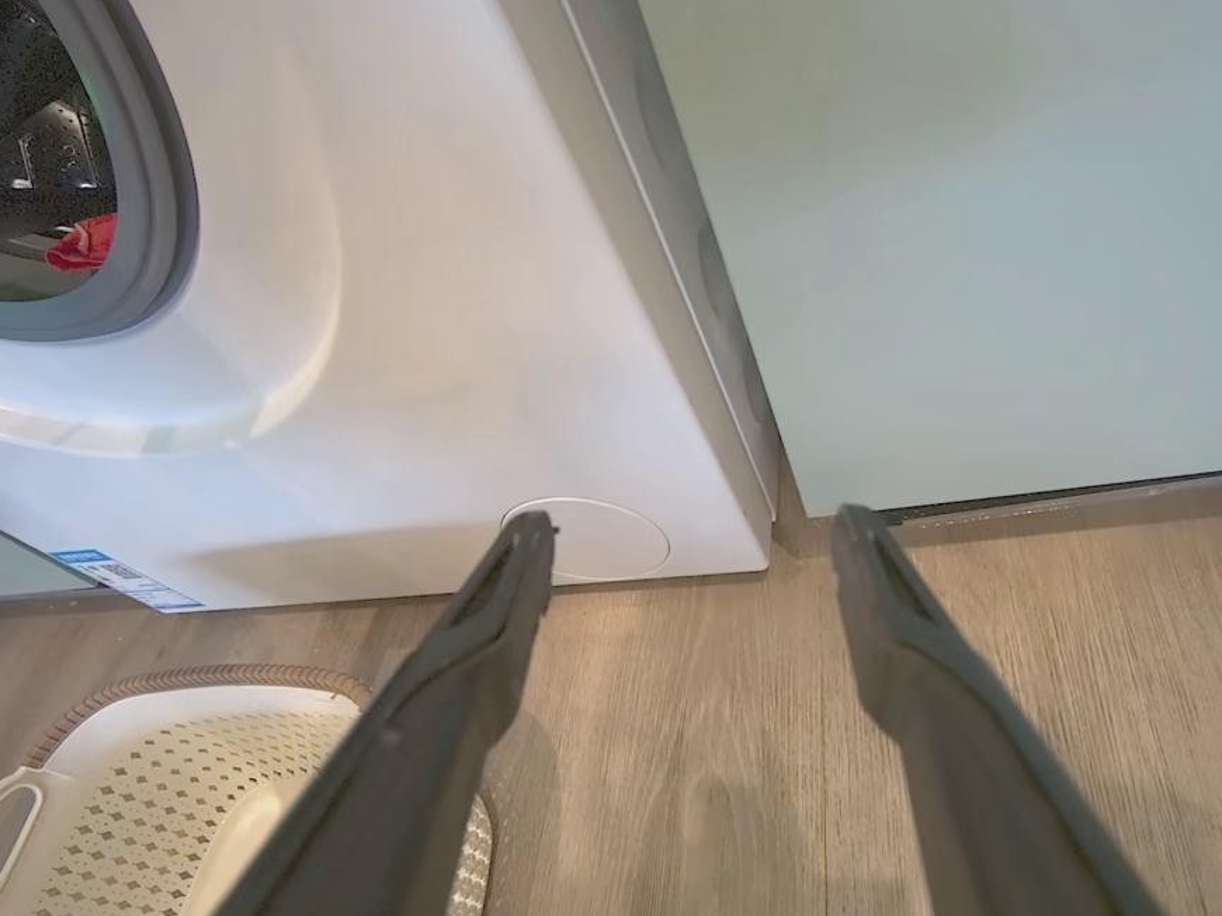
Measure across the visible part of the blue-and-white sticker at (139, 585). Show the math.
Actual size ≈ 11.4 cm
Endpoints: (69, 551), (186, 609)
Size in pixels = √((186 − 69)² + (609 − 551)²) = 131 px
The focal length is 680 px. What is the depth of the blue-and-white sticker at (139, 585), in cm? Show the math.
Depth = focal length × actual size / size in pixels = 680 × 11.4 / 131 = 59.2 cm
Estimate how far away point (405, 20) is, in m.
0.20
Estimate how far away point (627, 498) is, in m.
0.41
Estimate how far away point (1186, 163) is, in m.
0.23
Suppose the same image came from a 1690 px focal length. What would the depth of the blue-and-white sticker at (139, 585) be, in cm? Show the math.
Depth = focal length × actual size / size in pixels = 1690 × 11.4 / 131 = 147.1 cm
